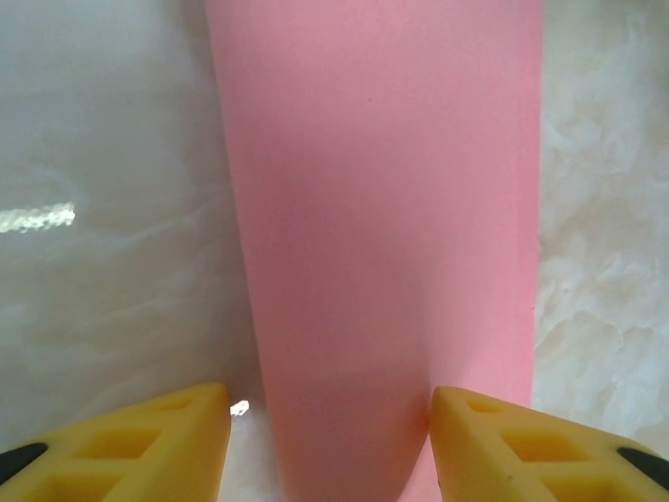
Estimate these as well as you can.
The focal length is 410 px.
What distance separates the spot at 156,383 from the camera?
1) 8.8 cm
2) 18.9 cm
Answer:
1
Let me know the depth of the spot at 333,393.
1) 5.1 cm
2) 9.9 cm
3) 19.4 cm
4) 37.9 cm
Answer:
2
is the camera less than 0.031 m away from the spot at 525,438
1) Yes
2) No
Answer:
2
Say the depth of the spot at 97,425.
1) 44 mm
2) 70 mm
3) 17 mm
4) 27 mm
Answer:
2
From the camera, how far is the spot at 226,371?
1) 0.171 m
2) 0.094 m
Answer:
2
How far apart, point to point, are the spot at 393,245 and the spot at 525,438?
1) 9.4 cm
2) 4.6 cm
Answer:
2
